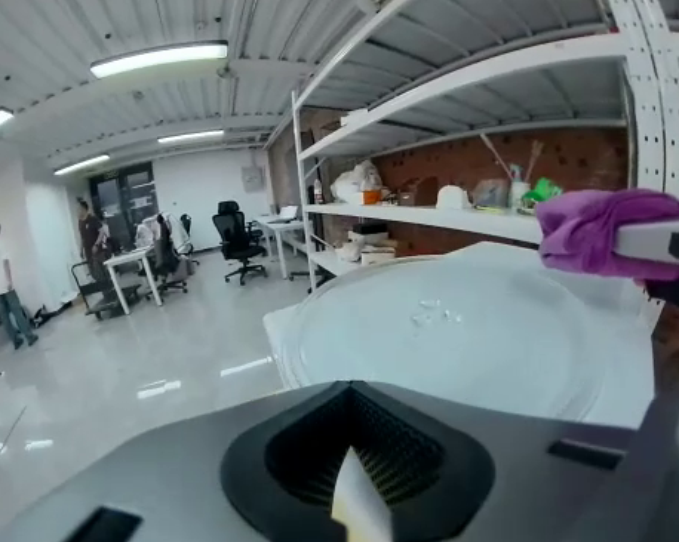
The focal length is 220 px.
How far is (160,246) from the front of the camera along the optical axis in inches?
103.45

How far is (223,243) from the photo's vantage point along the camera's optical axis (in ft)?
9.90

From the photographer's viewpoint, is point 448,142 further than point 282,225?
No

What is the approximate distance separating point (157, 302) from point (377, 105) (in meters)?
3.44

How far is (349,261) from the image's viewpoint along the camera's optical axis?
1626 mm

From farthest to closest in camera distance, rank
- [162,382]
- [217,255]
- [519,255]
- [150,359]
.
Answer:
[217,255] → [150,359] → [162,382] → [519,255]

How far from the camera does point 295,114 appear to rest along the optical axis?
1.60m

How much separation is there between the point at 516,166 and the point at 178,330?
3.03m

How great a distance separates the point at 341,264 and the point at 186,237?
8.669 feet

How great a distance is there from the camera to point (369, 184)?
62.41 inches

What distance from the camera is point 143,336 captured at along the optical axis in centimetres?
194.8

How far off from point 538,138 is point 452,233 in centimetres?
72.4

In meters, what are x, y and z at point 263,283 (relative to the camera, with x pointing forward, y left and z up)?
(3.091, 1.086, -0.177)

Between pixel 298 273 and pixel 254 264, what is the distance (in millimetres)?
1323

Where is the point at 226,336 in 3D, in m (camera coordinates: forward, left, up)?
(1.970, 1.088, -0.629)

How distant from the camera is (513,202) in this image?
68.1 centimetres

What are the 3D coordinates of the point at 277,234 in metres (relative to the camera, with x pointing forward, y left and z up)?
(2.938, 0.828, 0.490)

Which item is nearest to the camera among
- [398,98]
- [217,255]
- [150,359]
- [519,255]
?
[519,255]

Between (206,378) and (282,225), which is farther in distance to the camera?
(282,225)

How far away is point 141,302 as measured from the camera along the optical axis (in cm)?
272.0

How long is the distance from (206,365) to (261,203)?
5.01 m

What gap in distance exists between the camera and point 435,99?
2.145 ft

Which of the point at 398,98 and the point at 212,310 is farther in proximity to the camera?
the point at 212,310
